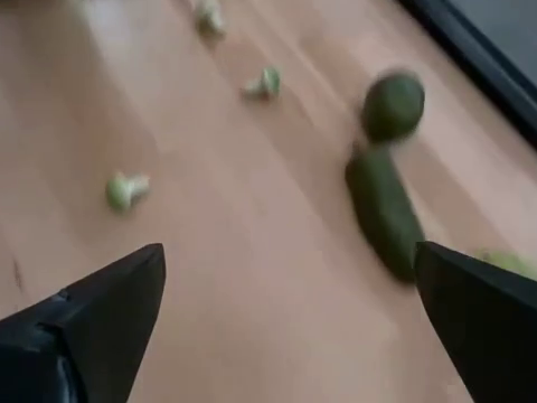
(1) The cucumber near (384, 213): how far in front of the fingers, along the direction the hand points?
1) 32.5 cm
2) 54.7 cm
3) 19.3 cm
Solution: 3) 19.3 cm
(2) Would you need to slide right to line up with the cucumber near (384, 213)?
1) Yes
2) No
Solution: 1) Yes
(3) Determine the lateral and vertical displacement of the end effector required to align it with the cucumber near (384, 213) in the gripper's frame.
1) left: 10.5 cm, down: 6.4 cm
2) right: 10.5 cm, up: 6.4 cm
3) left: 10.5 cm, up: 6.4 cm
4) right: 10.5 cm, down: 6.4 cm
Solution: 4) right: 10.5 cm, down: 6.4 cm
